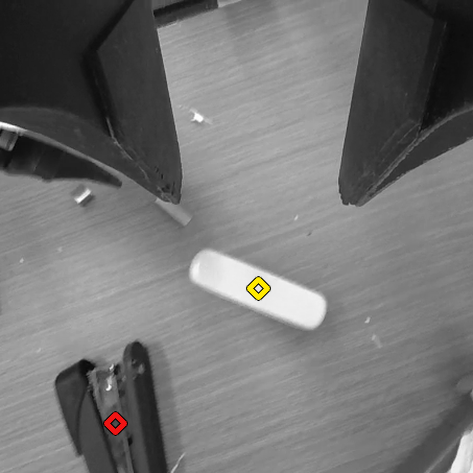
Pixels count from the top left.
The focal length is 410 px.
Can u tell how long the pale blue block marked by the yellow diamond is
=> Approximately 10.4 cm.
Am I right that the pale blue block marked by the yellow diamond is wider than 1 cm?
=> Yes
